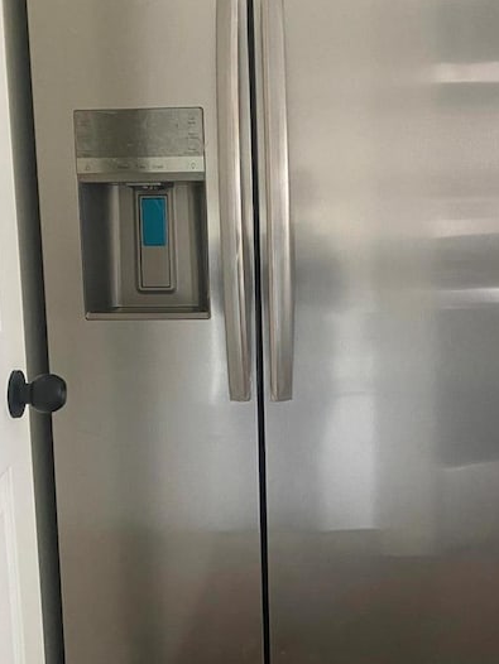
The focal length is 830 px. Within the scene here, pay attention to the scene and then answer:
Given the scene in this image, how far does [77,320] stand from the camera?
1.67m

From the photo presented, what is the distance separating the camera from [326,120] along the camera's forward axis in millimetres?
1572

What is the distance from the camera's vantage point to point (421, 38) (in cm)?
155

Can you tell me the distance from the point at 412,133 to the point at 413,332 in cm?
39

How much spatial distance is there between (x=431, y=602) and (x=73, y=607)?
747 mm

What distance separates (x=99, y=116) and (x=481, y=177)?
0.75m

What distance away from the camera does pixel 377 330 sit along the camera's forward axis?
1.64 metres

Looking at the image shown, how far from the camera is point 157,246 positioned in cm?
170

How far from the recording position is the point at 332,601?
1730mm

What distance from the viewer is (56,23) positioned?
5.20 feet

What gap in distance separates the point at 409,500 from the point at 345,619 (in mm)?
286

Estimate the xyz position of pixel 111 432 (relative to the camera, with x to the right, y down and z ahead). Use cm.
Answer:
(-28, 20, 170)

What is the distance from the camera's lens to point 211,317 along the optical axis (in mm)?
1634

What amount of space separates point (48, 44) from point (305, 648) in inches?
52.0

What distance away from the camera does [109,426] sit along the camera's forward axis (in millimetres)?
1702

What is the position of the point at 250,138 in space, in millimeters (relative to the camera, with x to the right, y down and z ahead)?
(3, -367, 1564)

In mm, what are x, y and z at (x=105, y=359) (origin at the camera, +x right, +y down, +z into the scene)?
(-288, 54, 1679)

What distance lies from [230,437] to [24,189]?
2.18 feet
